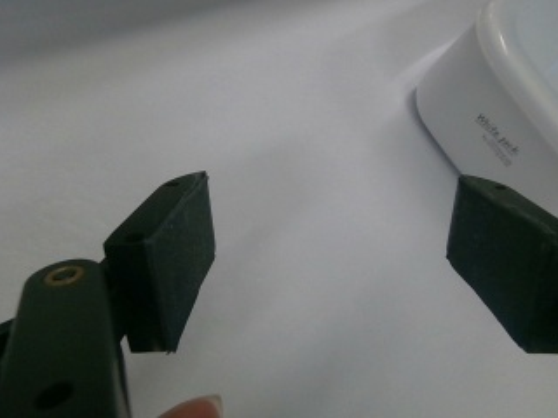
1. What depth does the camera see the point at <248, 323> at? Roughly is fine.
Around 14 centimetres
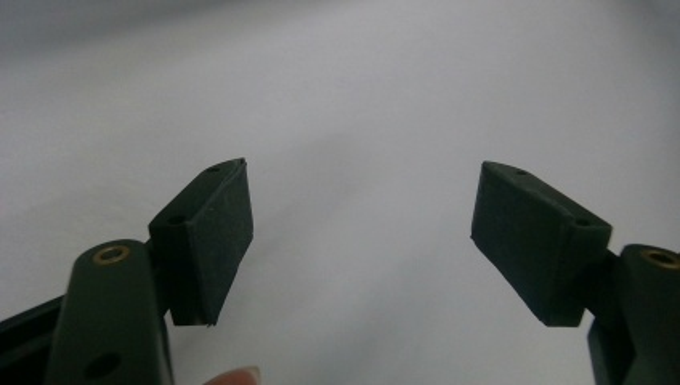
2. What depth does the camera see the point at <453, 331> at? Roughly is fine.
Around 16 centimetres
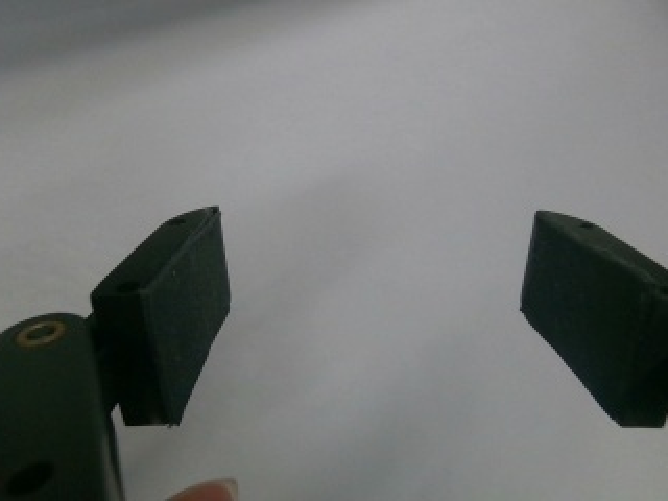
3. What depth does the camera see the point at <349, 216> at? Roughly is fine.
Around 17 centimetres
